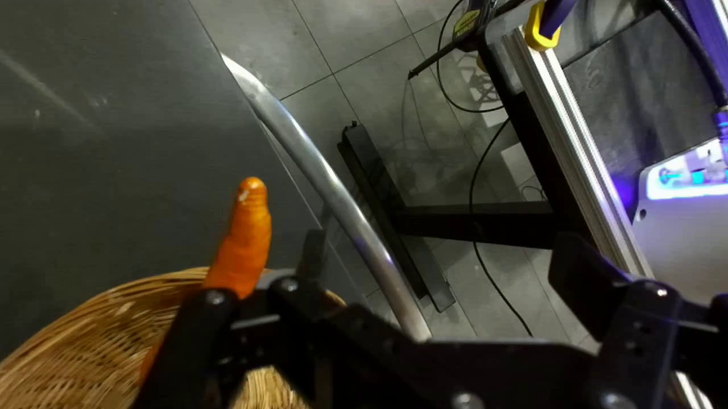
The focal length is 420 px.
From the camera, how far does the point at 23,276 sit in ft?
0.781

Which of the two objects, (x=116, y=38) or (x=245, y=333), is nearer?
(x=245, y=333)

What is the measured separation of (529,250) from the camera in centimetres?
148.8

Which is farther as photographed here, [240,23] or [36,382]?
[240,23]

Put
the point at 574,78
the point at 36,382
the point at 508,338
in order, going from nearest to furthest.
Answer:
the point at 36,382, the point at 574,78, the point at 508,338

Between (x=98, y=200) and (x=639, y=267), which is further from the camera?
(x=639, y=267)

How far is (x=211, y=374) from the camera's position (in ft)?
0.274

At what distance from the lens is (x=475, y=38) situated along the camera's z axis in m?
0.450

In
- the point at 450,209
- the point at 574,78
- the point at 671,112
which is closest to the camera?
the point at 574,78

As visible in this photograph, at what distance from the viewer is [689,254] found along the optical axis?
1.306ft

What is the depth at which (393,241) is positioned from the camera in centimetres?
138.3

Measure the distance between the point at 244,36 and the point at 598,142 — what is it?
105.6 centimetres

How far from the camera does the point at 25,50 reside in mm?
246

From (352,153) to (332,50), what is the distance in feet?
1.043

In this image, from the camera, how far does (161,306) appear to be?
22.7 cm

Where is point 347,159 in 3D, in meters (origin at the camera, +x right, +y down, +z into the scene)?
(-0.056, -0.142, 1.303)

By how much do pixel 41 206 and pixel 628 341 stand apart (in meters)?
0.290

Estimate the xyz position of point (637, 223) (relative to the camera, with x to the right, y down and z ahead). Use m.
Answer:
(0.283, 0.020, 0.433)

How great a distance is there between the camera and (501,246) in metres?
1.452

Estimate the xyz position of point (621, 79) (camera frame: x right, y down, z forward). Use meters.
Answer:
(0.270, -0.133, 0.441)

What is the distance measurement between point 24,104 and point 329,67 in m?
1.085

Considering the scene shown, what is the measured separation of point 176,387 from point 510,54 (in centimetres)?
39.1

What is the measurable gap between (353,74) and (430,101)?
0.267 m
